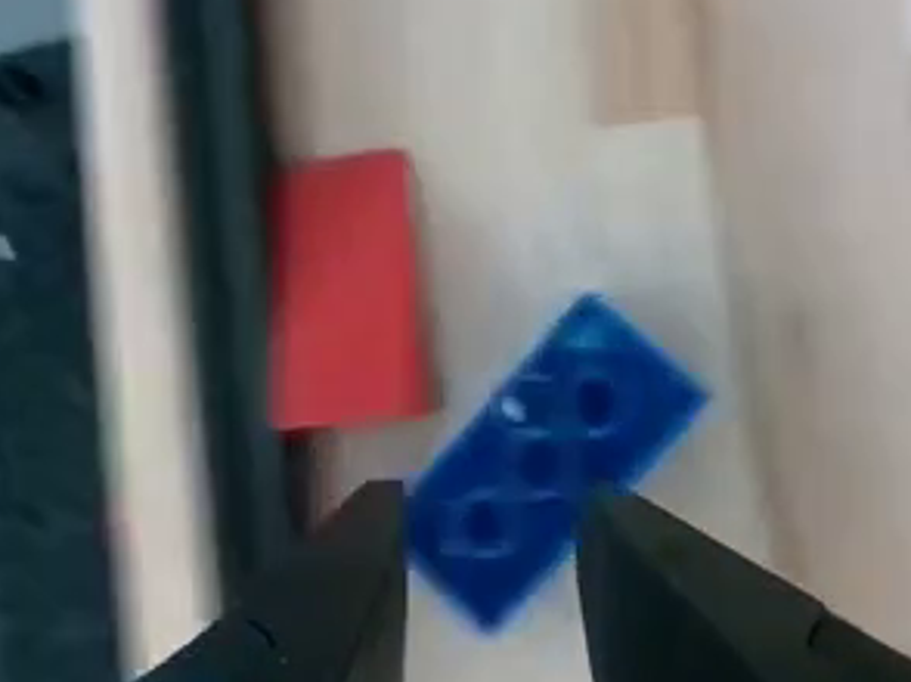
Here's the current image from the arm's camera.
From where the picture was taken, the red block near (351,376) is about 20.3 cm away.
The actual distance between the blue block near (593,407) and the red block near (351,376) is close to 4.8 cm.
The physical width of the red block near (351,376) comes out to 3.0 cm.
